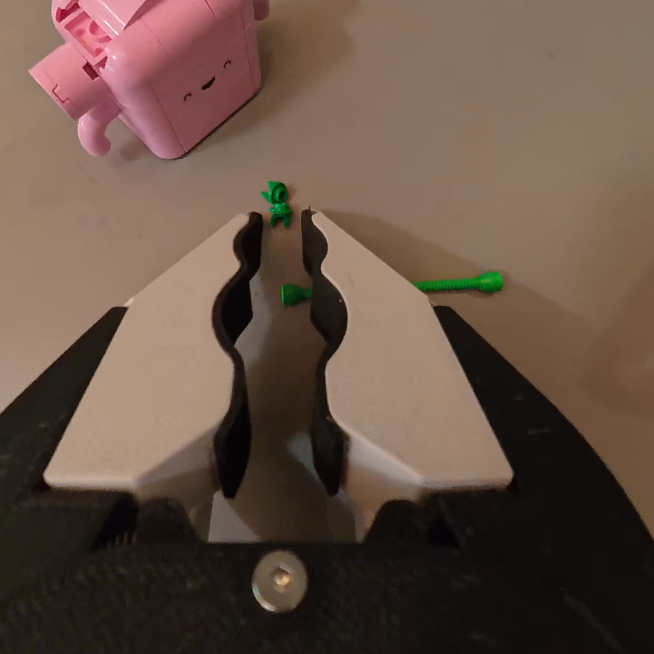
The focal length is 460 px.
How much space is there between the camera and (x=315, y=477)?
0.476ft

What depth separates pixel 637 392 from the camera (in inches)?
6.03

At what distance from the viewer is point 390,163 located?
0.15m

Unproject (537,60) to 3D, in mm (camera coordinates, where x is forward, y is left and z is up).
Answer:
(160, -75, 97)

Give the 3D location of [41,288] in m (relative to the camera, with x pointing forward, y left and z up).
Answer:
(0.143, 0.094, 0.014)

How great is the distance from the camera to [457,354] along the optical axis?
8.9 centimetres

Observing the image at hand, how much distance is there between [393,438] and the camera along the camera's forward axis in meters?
0.07

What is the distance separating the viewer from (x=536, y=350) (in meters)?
0.15

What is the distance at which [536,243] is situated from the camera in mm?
155

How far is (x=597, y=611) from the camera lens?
0.06 m

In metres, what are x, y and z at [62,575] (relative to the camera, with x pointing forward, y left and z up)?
(0.052, 0.029, -0.027)

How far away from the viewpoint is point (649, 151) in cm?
16.0
